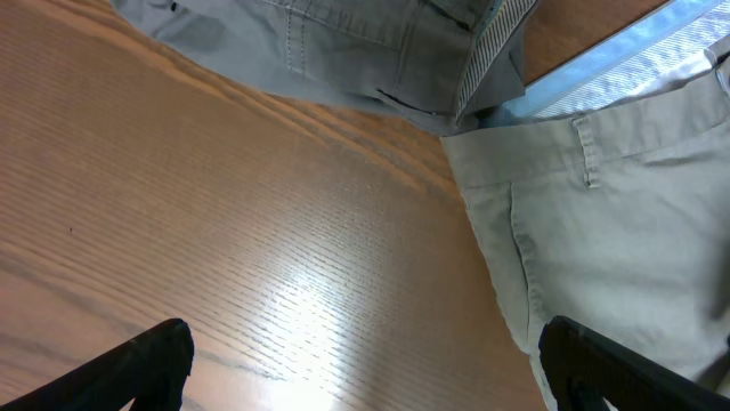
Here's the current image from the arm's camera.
Q: What's the approach distance from the fingertips to the cloth near (x=594, y=188), in cm? Answer in a sentence.
A: In the gripper's forward direction, the gap from the tips to the cloth near (x=594, y=188) measures 18.2 cm.
Q: Looking down from my wrist, is the cloth near (x=594, y=188) off to my left?
A: No.
